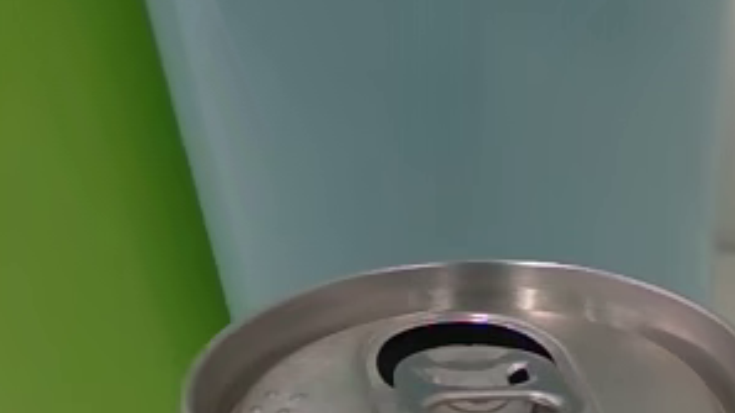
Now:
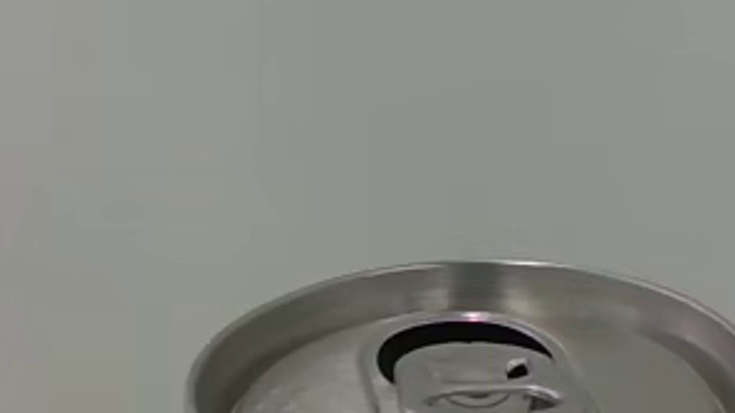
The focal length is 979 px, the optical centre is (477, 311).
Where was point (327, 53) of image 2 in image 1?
out of view
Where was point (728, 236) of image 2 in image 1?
out of view
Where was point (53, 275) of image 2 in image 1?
out of view
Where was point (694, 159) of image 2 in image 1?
out of view
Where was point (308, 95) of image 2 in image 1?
out of view
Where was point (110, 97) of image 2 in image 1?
out of view
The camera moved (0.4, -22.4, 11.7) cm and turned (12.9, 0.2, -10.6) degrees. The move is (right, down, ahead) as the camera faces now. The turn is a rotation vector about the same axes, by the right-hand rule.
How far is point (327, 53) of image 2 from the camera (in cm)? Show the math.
Same point in image 1: out of view, so can't triangulate
Depth ~ 30.3 cm
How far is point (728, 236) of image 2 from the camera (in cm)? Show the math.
Same point in image 1: out of view, so can't triangulate
Depth ~ 28.4 cm
